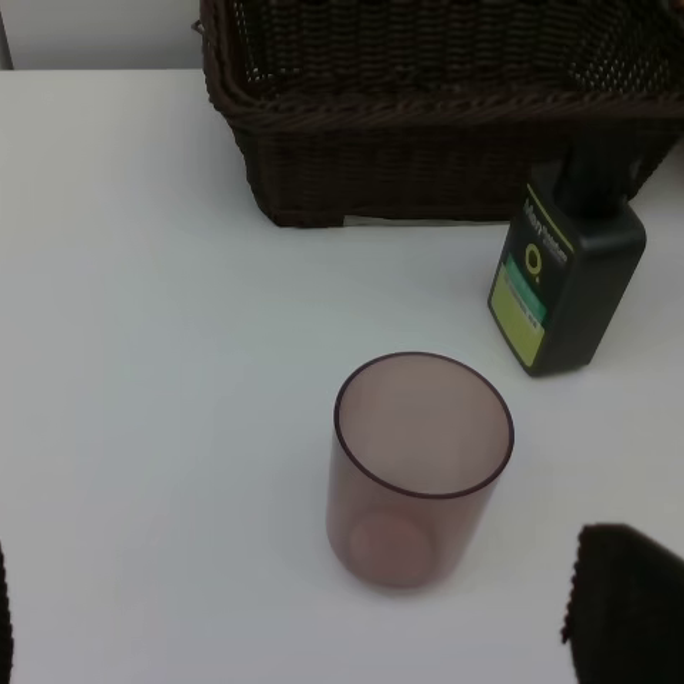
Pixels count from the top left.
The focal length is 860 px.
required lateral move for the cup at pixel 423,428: right
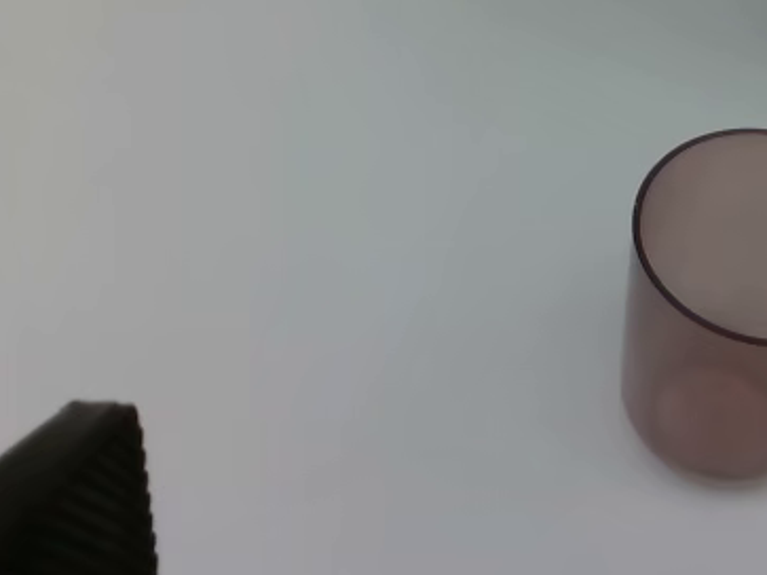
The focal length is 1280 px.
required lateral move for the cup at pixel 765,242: right
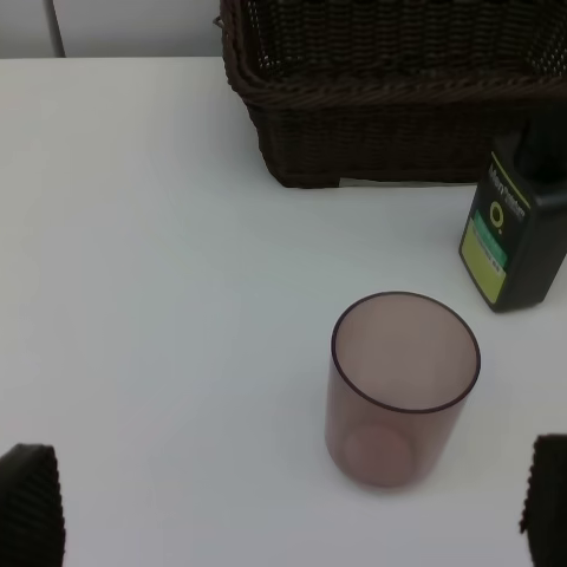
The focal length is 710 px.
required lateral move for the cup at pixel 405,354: right
